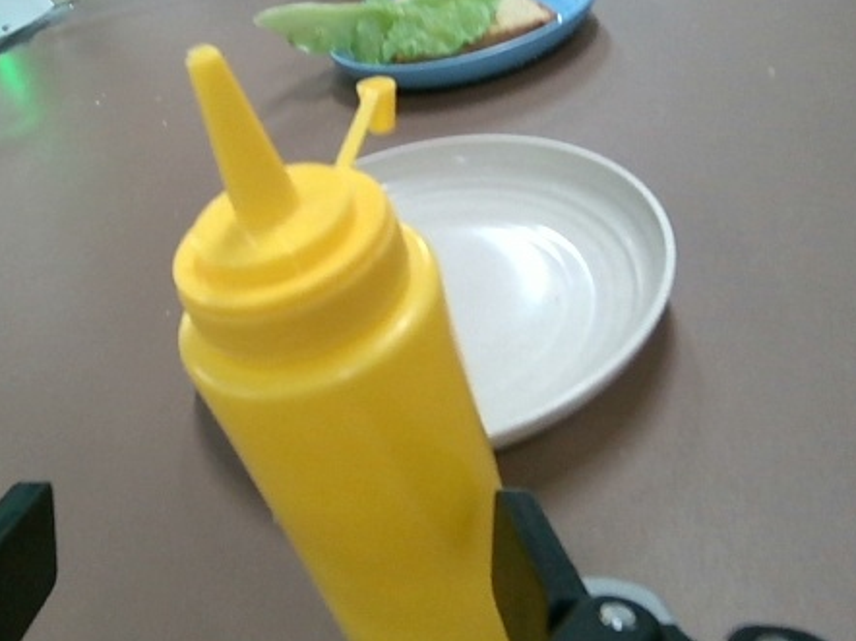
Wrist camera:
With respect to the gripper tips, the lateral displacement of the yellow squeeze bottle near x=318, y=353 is 0.3 inches right.
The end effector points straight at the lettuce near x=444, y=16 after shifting 3.6 inches right and 6.5 inches up.
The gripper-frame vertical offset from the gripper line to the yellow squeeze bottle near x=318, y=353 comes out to 1.9 inches up.
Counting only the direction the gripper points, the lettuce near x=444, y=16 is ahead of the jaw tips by 14.5 inches.
